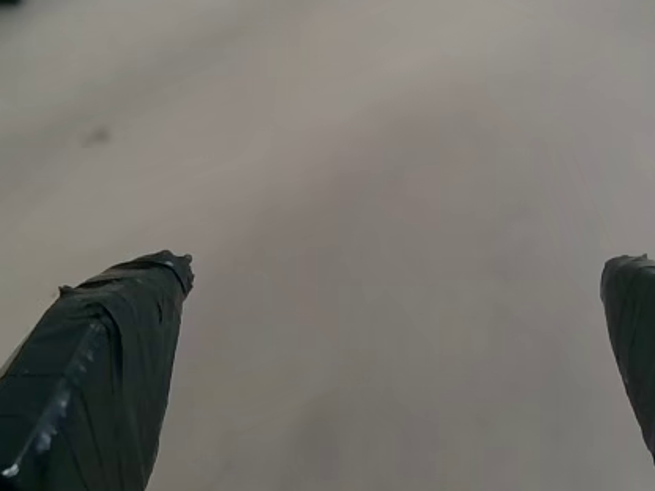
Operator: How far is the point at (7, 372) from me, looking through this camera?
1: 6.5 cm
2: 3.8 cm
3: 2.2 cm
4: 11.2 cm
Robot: 1
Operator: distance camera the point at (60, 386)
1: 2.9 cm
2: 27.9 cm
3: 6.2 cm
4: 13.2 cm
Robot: 3
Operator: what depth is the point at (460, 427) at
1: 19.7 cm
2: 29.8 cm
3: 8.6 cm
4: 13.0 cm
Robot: 4
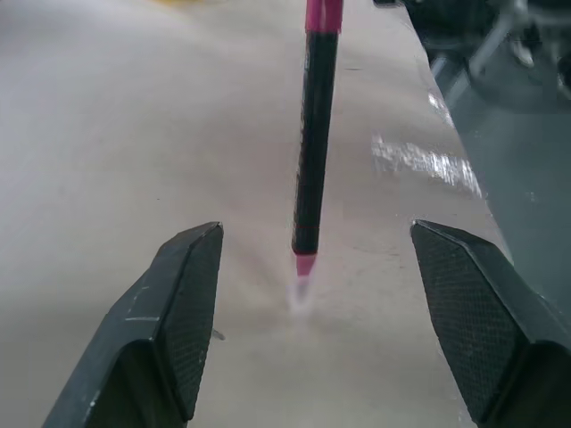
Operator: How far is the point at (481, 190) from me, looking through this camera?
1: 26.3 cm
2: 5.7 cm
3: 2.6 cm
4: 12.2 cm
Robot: 1
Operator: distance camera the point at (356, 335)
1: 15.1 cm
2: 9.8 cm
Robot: 1
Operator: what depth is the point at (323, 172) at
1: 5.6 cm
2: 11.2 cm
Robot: 2
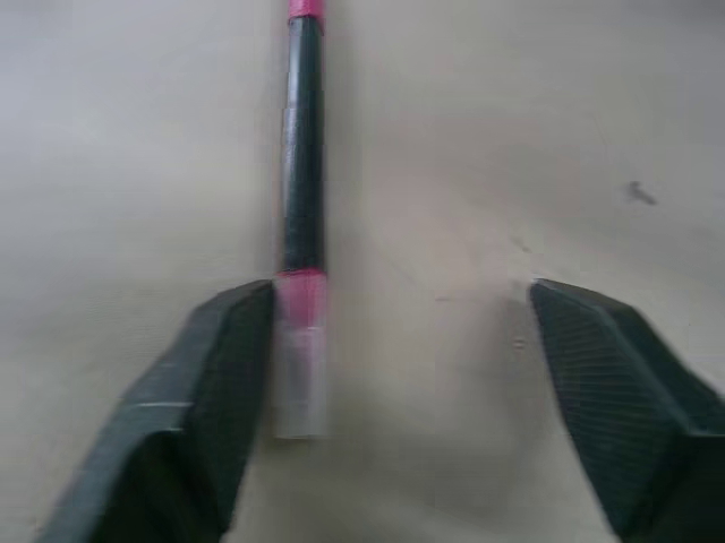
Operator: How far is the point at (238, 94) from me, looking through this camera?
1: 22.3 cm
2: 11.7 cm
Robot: 2
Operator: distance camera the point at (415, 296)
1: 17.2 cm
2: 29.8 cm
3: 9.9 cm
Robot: 3
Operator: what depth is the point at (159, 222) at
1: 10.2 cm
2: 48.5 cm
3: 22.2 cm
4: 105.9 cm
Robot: 1
